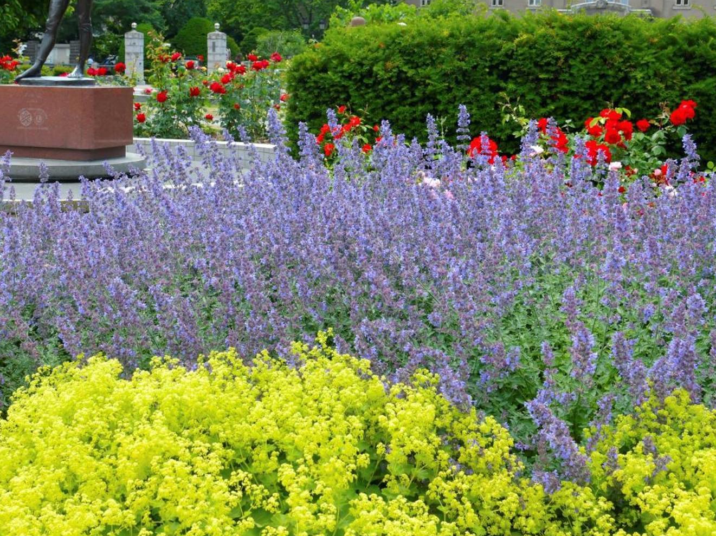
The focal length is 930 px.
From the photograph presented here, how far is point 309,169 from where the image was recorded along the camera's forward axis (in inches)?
204

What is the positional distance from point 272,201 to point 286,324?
1.36 meters

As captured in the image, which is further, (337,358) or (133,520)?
(337,358)

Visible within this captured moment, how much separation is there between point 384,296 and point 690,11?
5137 cm

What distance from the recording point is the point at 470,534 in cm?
232

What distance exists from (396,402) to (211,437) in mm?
590

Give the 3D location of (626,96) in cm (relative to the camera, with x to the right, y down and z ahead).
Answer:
(282, -180, 965)

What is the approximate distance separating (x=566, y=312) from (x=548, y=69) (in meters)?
7.23

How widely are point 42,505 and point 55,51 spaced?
5006 cm

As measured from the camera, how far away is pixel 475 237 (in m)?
4.05

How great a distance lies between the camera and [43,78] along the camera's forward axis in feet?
32.8

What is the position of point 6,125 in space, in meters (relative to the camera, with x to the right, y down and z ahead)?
(-3.70, -1.51, 9.91)

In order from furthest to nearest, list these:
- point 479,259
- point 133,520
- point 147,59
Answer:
point 147,59 → point 479,259 → point 133,520

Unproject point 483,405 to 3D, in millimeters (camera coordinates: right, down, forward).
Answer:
(423, 461, 3128)

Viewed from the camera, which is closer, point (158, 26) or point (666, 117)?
point (666, 117)

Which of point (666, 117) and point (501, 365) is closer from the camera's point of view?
point (501, 365)

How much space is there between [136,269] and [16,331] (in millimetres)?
624

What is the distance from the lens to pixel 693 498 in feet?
7.39

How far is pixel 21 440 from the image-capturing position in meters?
2.77

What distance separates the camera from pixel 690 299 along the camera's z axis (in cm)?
294

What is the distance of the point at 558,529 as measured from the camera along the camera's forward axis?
2.52 m

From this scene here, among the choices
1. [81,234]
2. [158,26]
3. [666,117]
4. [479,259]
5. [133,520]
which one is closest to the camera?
[133,520]

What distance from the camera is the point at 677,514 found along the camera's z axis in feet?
7.12
